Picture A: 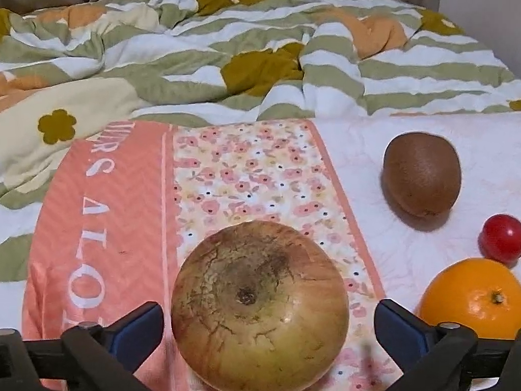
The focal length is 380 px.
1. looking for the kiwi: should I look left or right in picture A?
right
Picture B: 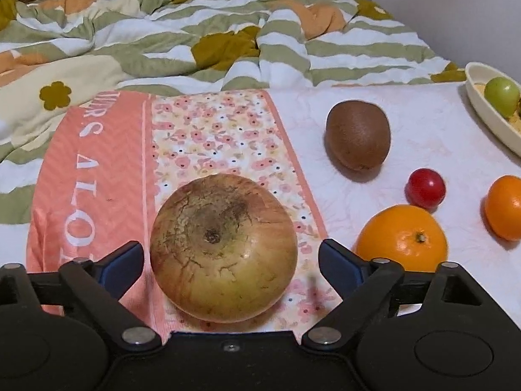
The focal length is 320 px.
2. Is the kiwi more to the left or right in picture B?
right
